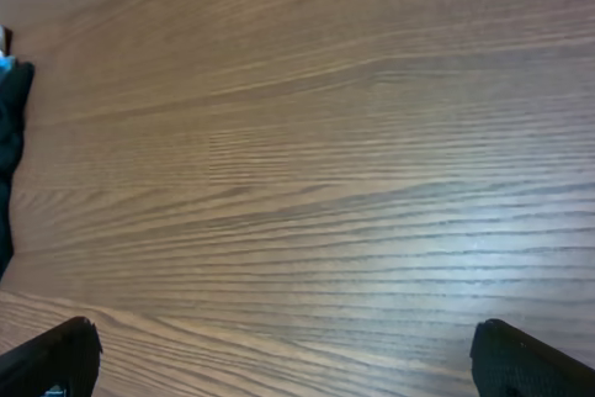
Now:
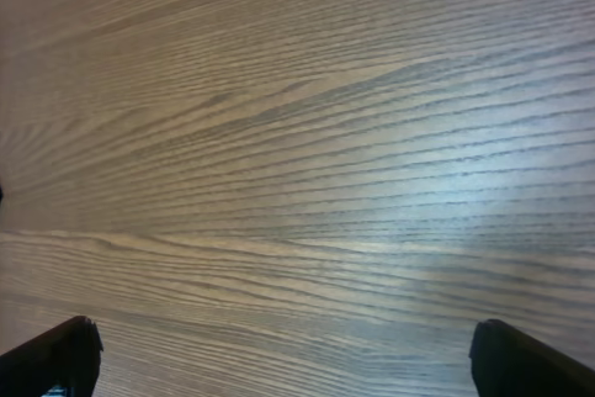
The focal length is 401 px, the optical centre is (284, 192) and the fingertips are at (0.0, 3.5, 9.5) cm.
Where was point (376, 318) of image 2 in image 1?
out of view
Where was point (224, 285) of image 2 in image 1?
[224, 380]
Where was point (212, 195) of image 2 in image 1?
[222, 284]
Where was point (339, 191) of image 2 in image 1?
[349, 298]
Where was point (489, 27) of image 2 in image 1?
[502, 158]
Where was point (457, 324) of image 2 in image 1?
out of view
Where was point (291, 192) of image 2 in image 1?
[301, 292]
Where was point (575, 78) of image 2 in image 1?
[585, 215]
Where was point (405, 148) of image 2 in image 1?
[417, 263]
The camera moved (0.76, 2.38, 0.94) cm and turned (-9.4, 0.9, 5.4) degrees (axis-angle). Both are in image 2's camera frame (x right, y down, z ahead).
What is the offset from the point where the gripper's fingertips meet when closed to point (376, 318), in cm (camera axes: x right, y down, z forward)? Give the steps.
In image 1: out of view, so can't triangulate
Depth by eye ≈ 27.1 cm
Right of the camera = (x − centre x) × depth ÷ focal length = (376 − 284) × 27.1 ÷ 401 = 6.2 cm
Down from the camera = (y − centre y) × depth ÷ focal length = (318 − 192) × 27.1 ÷ 401 = 8.5 cm
From the fingertips = (right, down, depth) − fingertips = (6.2, 8.5, 27.1) − (0.0, 3.5, 9.5) = (6.2, 5.0, 17.6) cm
Would the fingertips close on that exact spot? no
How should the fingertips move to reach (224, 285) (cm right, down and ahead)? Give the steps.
In image 1: (224, 380)
Lens distortion: small
Corrected for the turn = (224, 380) rotated by (9.4, -0.9, -5.4) degrees = (235, 310)
Shift in y = 310 − 285 = 25 px
Pixels from centre = 310 − 192 = 118 px
Depth = (focal length × move down − pixels from centre × move ahead) ÷ shift = (401 × 2.38 − 118 × 0.94) ÷ 25 = (954.38 − 110.92) ÷ 25 = 843.46 ÷ 25 = 33.7 cm
Right of the camera = (x − centre x) × depth ÷ focal length = (224 − 284) × 33.7 ÷ 401 = -5.0 cm
Down from the camera = (y − centre y) × depth ÷ focal length = (285 − 192) × 33.7 ÷ 401 = 7.8 cm
From the fingertips = (right, down, depth) − fingertips = (-5.0, 7.8, 33.7) − (0.0, 3.5, 9.5) = (-5.0, 4.3, 24.2) cm
Would the fingertips close on that exact spot? no
